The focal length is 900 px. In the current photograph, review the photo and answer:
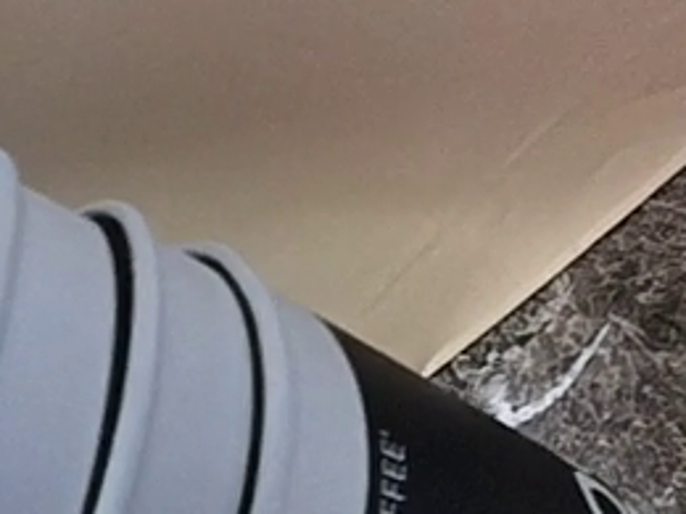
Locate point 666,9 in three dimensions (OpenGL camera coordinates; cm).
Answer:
(8.7, 6.6, -22.5)

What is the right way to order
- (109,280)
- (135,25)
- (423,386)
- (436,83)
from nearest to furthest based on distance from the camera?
(109,280), (423,386), (135,25), (436,83)

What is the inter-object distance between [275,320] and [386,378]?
0.072 feet

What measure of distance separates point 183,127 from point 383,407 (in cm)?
10.8

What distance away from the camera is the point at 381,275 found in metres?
0.27

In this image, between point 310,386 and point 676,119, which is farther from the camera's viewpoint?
point 676,119

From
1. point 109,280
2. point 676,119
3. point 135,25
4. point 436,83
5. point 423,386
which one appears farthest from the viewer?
point 676,119

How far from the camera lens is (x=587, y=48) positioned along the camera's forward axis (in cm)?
22.8

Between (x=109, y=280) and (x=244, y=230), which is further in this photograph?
(x=244, y=230)

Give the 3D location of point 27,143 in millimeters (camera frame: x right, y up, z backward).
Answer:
(-70, 26, -193)

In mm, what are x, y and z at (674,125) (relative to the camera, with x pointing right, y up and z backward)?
(102, 41, -264)

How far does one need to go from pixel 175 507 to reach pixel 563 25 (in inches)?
6.66

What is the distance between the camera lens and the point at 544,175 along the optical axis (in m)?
0.26

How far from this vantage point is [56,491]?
0.274 feet

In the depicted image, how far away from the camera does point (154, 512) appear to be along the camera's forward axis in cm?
9.0

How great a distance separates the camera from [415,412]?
125mm

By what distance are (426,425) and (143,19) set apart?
0.346 ft

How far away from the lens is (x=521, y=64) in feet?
0.74

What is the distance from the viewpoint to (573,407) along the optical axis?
280 millimetres

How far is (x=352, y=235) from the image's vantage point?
25.2cm

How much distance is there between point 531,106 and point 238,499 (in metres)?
0.17

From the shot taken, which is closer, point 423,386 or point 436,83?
point 423,386
